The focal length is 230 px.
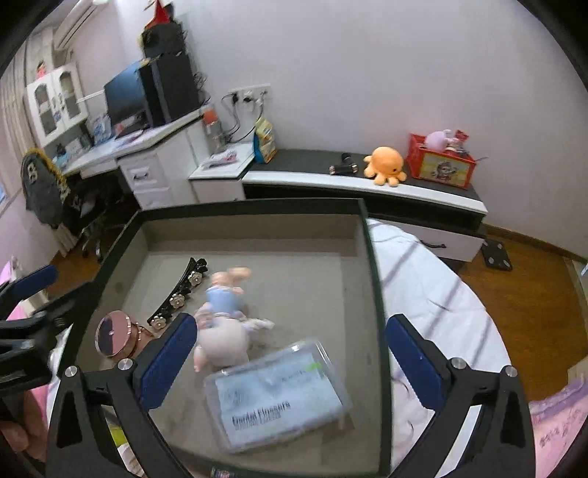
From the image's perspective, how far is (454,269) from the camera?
100.9 centimetres

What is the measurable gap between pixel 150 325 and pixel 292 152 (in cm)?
116.7

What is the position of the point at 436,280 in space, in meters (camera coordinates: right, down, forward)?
(0.156, 0.031, 0.204)

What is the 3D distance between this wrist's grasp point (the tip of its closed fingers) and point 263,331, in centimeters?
7.4

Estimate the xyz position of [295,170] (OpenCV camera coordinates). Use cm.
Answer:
(2.5, -38.5, 101.9)

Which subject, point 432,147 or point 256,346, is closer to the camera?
point 256,346

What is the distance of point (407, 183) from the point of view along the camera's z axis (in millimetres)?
887

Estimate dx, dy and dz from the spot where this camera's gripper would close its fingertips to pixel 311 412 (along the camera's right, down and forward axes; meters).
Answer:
(0.013, 0.064, -0.014)

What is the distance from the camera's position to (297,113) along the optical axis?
1040 mm

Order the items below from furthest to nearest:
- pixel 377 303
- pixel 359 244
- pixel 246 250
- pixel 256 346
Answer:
1. pixel 246 250
2. pixel 359 244
3. pixel 256 346
4. pixel 377 303

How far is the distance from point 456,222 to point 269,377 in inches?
43.05

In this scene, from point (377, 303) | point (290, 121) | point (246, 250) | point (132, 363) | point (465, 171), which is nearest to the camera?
point (132, 363)

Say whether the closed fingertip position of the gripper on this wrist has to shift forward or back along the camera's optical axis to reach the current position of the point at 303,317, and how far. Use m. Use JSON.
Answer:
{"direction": "forward", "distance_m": 0.069}

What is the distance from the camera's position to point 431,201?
0.809 meters

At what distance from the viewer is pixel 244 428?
11.0 cm

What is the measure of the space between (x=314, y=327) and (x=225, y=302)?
0.261 ft

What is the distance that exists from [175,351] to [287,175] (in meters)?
0.990

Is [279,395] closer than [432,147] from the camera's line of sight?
Yes

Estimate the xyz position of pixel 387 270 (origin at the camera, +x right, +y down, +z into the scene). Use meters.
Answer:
(0.103, 0.019, 0.222)

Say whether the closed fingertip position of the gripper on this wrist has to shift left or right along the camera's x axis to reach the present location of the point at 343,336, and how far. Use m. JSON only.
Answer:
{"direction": "right", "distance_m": 0.045}

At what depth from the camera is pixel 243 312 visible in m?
0.206

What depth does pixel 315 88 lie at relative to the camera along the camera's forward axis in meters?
0.917

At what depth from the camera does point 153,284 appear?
0.236 meters

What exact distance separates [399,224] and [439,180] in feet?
1.043

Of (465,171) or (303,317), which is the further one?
(465,171)

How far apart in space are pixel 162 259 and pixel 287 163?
0.950 meters

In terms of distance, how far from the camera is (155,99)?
0.772m
